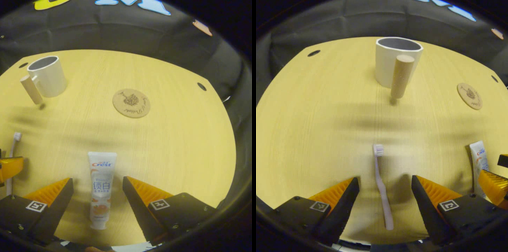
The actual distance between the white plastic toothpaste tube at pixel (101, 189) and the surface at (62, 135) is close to 14.0 cm.
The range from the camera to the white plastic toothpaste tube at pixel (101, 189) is 14.8 cm.
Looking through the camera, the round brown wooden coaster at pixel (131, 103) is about 27.8 cm away.
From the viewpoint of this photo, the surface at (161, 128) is 26.5 cm away.
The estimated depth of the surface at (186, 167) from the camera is 23.0 cm.
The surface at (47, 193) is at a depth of 7.8 cm.
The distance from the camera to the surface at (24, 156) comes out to 15.4 cm.
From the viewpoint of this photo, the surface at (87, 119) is 23.2 cm away.
